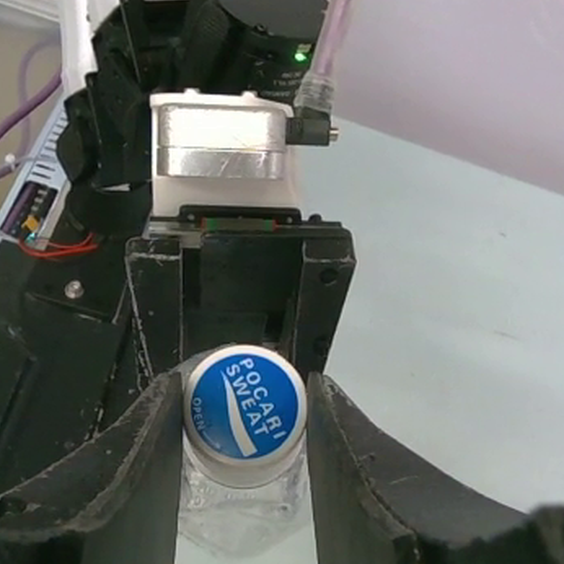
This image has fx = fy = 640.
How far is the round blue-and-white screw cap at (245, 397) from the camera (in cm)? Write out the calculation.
Physical span ≈ 3.3 cm
Endpoints: (245, 346), (245, 486)
Span in pixels = 486 − 346 = 140 px
Distance from the camera = focal length × physical span ÷ span in pixels = 640 × 3.3 ÷ 140 = 15.1 cm
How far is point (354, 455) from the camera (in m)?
0.094
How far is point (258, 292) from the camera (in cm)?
27.8
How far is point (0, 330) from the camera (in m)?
0.474
